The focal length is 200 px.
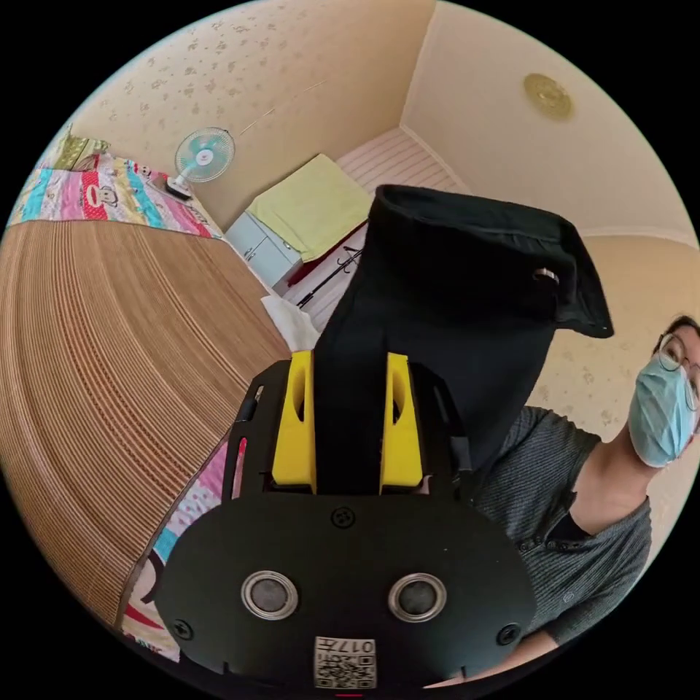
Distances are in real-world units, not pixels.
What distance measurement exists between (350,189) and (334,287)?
53.40 inches

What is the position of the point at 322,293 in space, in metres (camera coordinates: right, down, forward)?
(-0.410, -0.880, 2.724)

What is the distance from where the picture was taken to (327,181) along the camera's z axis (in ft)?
6.682

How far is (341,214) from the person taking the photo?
2190mm

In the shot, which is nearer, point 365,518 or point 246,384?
point 365,518

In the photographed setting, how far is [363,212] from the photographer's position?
221.9 centimetres

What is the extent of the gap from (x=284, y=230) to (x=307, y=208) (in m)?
0.405

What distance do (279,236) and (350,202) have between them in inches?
39.06

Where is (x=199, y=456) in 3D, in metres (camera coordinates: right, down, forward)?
(-0.295, 0.189, 0.304)

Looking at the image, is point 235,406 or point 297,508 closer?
point 297,508

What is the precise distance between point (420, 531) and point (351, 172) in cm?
349.7

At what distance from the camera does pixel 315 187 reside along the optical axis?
79.95 inches

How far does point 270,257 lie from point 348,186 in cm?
137.3

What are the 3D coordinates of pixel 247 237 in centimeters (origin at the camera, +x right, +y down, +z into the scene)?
(-127.4, -145.9, 205.6)

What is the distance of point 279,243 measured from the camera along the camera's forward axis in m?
2.095

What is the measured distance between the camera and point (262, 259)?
214.2 centimetres

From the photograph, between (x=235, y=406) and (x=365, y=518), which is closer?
(x=365, y=518)

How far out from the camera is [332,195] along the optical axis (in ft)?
6.884

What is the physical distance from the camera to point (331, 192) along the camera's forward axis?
2089 mm

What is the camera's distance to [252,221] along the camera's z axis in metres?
2.003

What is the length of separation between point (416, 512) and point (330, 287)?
2.853 metres
